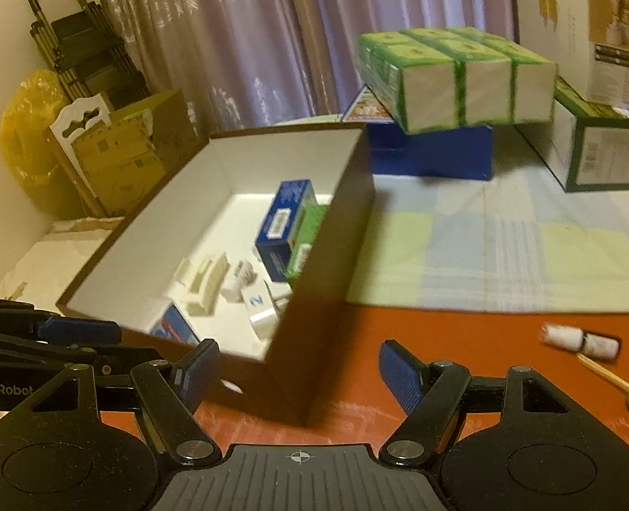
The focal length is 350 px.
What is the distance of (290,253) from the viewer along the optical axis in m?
0.379

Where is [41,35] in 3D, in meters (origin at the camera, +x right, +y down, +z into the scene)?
(-1.243, -1.029, 1.054)

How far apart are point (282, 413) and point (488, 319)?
0.217 meters

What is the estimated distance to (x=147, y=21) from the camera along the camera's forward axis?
1.379 metres

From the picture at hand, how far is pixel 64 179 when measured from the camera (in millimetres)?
1246

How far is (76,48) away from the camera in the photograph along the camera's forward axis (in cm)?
124.6

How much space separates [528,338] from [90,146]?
4.472 ft

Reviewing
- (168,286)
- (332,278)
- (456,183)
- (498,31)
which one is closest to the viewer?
(332,278)

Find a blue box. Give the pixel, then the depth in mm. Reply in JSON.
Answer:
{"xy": [435, 154], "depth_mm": 484}

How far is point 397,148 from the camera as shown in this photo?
1.645ft

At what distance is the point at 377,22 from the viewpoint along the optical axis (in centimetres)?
123.8

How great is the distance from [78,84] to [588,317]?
6.287 feet

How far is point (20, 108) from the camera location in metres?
0.959

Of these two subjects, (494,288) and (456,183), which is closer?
(494,288)

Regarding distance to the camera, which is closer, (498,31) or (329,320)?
(329,320)

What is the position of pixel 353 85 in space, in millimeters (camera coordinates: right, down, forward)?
(171, -734, 1422)

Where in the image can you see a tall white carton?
(612, 39)

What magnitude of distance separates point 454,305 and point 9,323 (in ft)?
1.216

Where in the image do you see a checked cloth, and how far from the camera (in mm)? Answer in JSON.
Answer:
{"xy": [516, 254], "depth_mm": 371}

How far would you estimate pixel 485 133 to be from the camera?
0.431 metres

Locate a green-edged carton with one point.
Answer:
[612,154]
